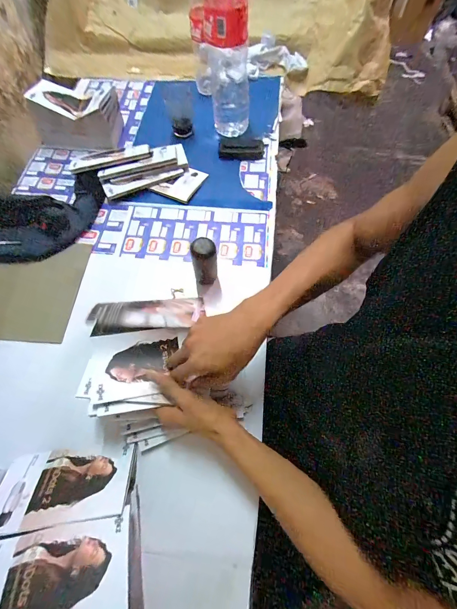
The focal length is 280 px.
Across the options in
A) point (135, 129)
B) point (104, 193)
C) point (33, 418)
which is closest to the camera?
point (33, 418)

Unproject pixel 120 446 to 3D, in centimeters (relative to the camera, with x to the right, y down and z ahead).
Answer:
(-15.6, 20.5, 40.7)

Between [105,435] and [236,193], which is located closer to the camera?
[105,435]

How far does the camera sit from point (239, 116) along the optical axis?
2.272 ft

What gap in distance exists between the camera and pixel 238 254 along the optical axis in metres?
0.56

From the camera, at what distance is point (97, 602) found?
0.28 meters

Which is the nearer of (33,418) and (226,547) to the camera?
(226,547)

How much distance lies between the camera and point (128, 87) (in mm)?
817

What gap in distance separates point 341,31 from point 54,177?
2.655 ft

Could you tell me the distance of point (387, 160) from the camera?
1.66 metres

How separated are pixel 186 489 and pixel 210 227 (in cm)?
46.7

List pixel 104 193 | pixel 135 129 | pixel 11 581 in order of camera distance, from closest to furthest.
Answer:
pixel 11 581, pixel 104 193, pixel 135 129

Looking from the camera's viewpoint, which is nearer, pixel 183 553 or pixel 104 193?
pixel 183 553

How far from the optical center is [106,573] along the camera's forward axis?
295mm

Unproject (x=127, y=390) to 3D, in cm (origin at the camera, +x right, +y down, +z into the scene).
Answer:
(-13.6, 11.6, 38.1)

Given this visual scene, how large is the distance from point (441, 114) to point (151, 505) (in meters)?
2.71

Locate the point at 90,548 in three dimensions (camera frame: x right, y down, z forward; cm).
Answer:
(-15.1, 26.9, 31.1)

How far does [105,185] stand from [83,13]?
0.59m

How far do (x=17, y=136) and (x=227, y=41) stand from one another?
593 millimetres

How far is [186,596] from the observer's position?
1.152ft

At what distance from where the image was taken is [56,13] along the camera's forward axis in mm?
764

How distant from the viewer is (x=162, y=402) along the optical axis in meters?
0.38

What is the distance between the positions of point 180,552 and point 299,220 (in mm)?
1706
